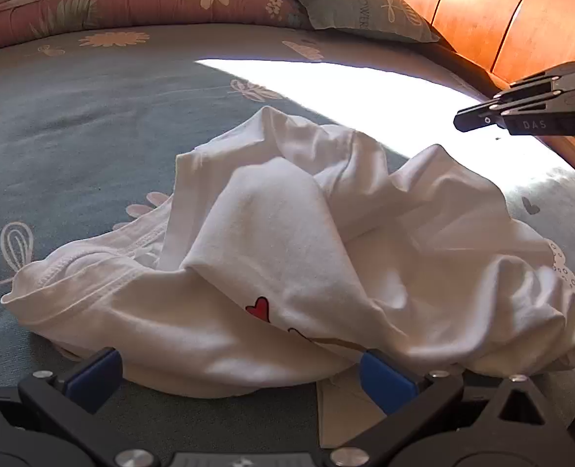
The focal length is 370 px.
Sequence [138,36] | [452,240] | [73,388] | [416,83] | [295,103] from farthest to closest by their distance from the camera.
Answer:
[416,83], [138,36], [295,103], [452,240], [73,388]

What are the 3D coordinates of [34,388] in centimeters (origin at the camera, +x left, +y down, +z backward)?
(6.2, 3.8, -6.8)

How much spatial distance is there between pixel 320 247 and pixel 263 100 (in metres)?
0.353

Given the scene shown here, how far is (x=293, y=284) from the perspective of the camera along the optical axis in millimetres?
169

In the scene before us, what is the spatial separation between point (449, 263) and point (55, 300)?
22.0cm

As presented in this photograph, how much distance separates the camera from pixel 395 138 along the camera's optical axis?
46.7 centimetres

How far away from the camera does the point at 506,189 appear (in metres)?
0.456

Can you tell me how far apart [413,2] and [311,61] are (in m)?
0.677

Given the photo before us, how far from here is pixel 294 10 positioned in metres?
0.870

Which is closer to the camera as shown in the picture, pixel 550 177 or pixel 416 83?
pixel 550 177

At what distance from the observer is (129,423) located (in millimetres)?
155

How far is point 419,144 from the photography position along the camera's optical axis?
476 millimetres

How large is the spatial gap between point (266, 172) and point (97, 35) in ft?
2.286

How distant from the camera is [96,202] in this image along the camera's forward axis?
0.266 metres

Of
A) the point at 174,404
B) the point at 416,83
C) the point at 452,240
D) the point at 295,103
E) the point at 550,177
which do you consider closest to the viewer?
the point at 174,404

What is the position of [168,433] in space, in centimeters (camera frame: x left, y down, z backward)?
(5.8, 10.0, -15.8)

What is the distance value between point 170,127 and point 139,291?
253 mm

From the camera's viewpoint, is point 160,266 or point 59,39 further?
point 59,39

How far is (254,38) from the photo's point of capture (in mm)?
727

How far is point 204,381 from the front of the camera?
169 millimetres

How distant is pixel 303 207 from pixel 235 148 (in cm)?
6.9

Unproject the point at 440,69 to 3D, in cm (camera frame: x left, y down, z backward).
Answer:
(-44.7, -47.1, -91.4)

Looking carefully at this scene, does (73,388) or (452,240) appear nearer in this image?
(73,388)
